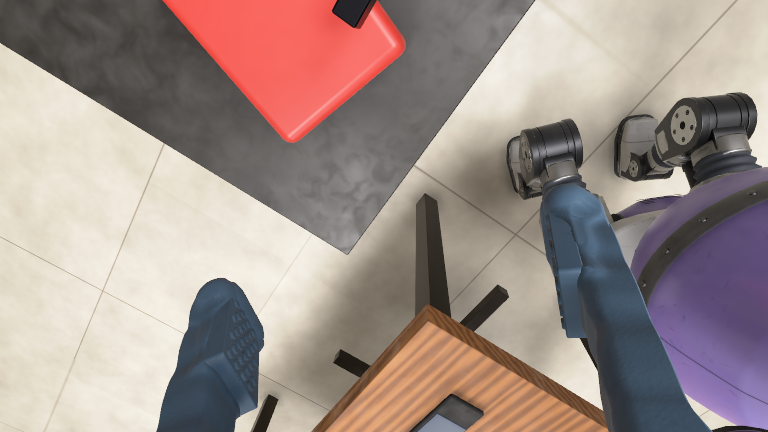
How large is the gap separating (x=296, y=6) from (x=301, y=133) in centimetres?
11.8

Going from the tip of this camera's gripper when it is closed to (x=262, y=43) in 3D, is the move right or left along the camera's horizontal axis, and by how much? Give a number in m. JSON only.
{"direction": "left", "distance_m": 0.119}

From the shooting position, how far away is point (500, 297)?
1.247m

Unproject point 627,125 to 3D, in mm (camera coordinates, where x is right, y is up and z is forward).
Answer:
(733, 272, 1176)

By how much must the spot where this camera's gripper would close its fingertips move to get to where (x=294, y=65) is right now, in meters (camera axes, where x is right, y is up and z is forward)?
(-0.089, 0.164, 0.245)

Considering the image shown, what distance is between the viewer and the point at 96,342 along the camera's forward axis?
5.825 feet

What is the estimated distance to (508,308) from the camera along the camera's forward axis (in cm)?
152.5

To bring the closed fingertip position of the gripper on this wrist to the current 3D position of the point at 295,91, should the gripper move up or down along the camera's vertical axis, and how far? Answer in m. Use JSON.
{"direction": "up", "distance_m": 0.142}

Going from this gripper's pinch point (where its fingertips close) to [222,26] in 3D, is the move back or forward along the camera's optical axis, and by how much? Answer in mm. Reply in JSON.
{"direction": "forward", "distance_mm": 235}

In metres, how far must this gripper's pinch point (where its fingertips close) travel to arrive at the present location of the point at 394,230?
1.291

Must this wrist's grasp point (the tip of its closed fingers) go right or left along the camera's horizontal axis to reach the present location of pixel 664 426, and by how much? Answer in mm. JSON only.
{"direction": "right", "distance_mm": 38}

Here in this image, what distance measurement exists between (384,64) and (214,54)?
0.167 metres

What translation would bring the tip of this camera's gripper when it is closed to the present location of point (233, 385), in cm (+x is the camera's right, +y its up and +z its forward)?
(-4.3, -2.8, -3.0)

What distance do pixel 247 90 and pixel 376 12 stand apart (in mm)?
148

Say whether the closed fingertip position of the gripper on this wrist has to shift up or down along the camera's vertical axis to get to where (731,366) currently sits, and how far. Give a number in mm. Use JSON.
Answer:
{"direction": "down", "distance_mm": 144}

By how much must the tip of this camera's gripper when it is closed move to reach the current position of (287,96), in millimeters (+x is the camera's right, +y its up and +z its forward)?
(-99, 138, 257)

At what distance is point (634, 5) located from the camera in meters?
1.083

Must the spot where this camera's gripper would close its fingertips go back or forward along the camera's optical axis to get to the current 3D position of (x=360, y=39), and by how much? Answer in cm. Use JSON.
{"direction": "forward", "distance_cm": 23.1}

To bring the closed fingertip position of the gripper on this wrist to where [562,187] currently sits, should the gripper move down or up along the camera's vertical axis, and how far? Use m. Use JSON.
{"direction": "up", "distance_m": 0.026}

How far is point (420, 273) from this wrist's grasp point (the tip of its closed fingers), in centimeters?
81.1
